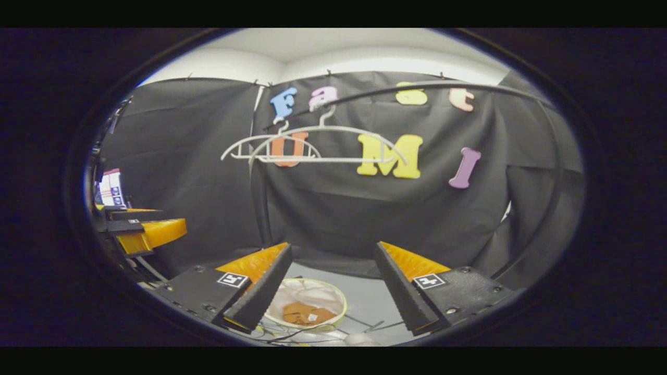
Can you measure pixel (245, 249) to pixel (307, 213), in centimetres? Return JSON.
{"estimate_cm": 68}
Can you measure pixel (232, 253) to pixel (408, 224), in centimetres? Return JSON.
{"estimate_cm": 143}
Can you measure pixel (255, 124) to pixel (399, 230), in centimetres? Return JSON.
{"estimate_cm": 129}
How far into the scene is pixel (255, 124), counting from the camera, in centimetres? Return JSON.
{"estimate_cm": 89}
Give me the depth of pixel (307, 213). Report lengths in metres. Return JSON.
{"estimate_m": 1.13}
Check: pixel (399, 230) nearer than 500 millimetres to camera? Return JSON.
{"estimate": false}
